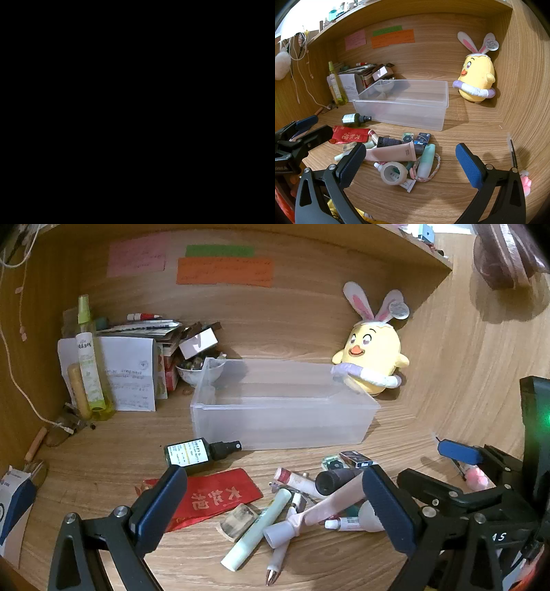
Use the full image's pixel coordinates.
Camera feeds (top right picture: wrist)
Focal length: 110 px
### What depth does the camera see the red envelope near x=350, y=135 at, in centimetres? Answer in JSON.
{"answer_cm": 25.8}

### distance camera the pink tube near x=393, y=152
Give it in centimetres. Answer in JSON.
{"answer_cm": 17.1}

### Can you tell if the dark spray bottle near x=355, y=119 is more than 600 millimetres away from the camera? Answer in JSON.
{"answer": false}

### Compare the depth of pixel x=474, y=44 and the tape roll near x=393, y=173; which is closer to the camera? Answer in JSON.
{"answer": "tape roll near x=393, y=173"}

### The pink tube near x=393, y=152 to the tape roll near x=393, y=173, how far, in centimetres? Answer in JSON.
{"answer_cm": 3.7}

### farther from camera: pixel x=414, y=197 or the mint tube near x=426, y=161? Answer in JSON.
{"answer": "mint tube near x=426, y=161"}

